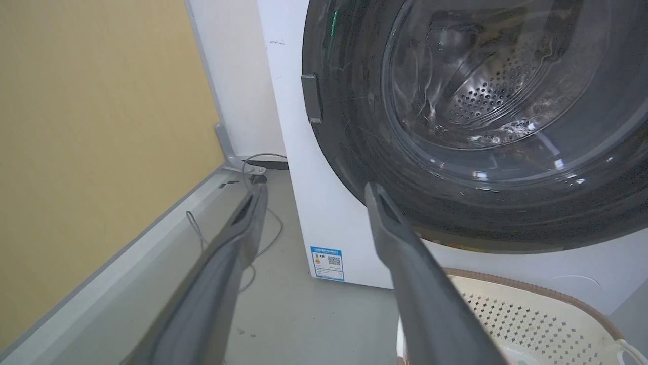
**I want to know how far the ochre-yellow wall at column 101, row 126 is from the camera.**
62 cm

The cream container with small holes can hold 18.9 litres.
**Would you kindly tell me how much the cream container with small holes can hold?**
The cream container can hold 18.9 litres.

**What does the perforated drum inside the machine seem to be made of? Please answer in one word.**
Metal

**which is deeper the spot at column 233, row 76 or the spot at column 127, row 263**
the spot at column 233, row 76

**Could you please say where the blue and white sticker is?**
The blue and white sticker is on the lower left part of the white machine's front.

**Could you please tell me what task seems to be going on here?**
The gripper seems to be doing a laundry task.

